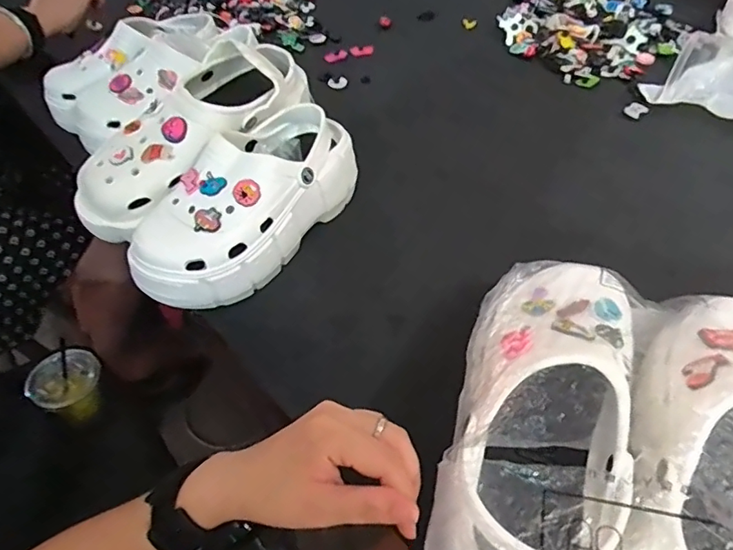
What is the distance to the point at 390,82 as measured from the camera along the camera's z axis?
2.417ft

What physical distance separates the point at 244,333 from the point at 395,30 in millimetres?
695

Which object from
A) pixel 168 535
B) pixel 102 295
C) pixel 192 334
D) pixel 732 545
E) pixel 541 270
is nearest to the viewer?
pixel 732 545

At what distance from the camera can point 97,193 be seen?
19.47 inches

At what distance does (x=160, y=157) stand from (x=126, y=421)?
436 millimetres

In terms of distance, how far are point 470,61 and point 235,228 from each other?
49.0cm

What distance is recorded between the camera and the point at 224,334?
119.0cm

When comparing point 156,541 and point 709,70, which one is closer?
point 156,541

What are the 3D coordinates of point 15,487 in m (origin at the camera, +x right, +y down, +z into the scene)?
(-0.438, 0.264, 0.641)

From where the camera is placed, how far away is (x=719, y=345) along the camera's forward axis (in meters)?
0.34

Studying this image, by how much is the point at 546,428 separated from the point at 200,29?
64.5cm

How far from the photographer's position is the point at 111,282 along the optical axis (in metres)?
1.04

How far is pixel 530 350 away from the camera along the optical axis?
324 millimetres

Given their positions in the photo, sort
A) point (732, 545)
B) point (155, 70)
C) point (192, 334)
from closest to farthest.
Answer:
point (732, 545)
point (155, 70)
point (192, 334)

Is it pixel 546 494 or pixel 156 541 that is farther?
pixel 156 541

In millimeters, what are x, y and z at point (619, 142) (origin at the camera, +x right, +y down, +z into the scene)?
(298, -156, 609)

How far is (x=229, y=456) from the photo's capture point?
33.7cm

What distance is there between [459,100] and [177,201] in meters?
0.41

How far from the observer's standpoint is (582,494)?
0.853 feet

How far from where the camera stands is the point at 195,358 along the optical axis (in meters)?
1.22

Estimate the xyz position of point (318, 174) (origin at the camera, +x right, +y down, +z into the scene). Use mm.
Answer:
(-47, -99, 507)

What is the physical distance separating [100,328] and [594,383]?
107.8 centimetres

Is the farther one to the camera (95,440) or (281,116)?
(95,440)
